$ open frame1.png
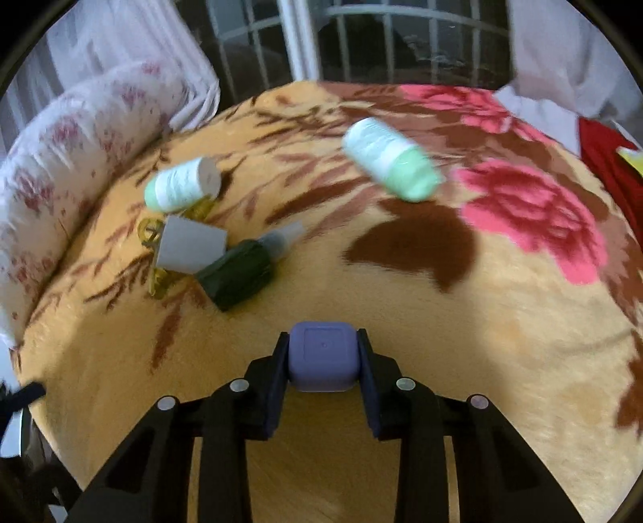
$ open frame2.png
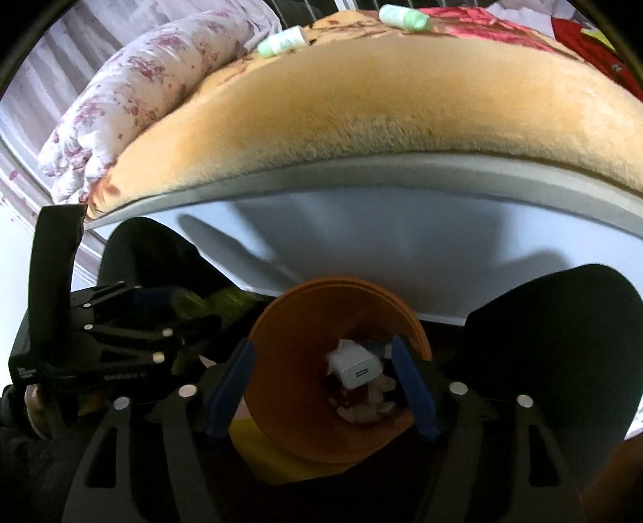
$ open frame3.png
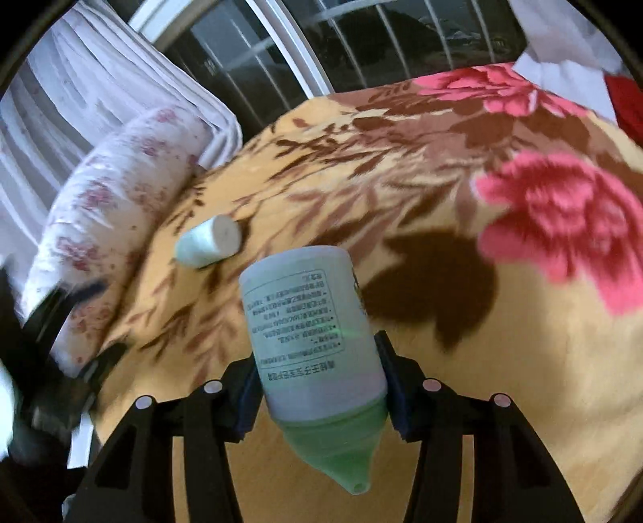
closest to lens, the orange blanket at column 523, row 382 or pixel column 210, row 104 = orange blanket at column 523, row 382
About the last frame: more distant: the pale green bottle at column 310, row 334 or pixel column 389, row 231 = pixel column 389, row 231
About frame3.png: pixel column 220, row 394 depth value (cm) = 6.9
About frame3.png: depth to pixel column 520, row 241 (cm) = 13.0
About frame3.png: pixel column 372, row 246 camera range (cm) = 18.7
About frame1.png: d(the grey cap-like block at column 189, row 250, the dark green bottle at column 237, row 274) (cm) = 4.9
